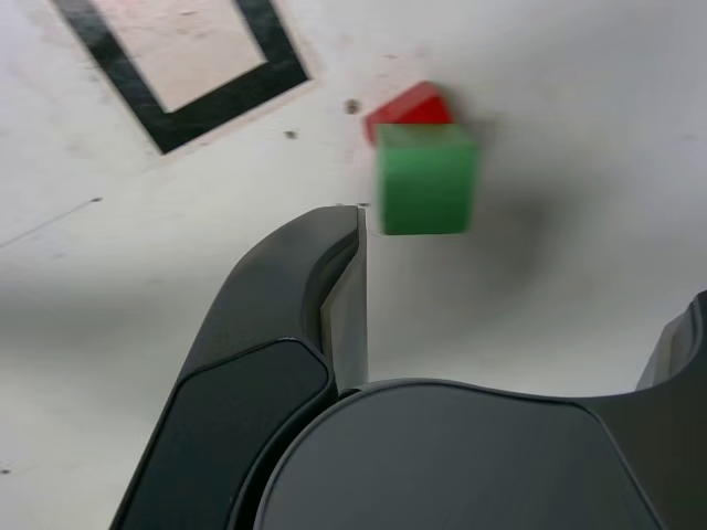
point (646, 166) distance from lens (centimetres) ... 25.8
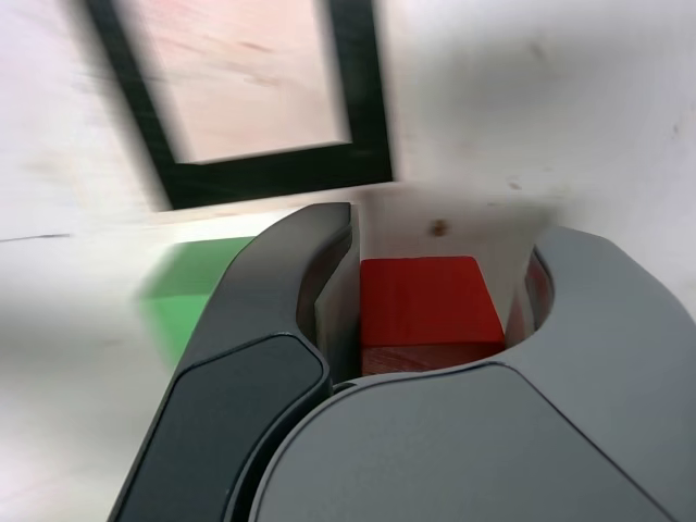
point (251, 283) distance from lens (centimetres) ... 8.9
